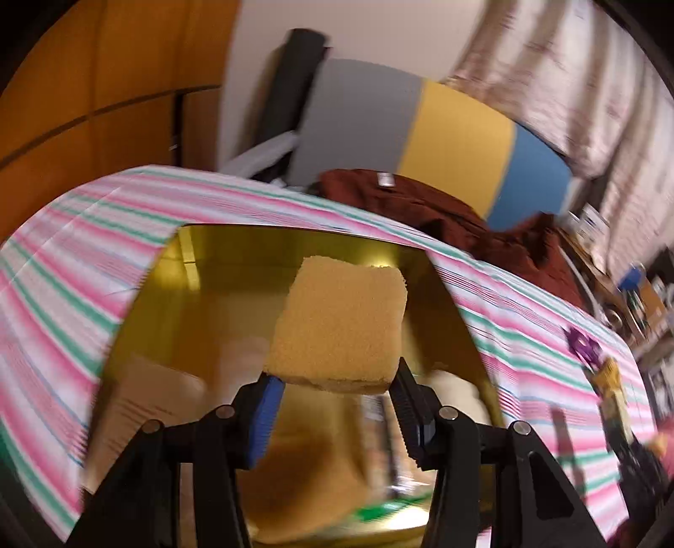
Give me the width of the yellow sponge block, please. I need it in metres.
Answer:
0.052 metres.
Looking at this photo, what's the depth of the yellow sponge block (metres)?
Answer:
0.108 metres.
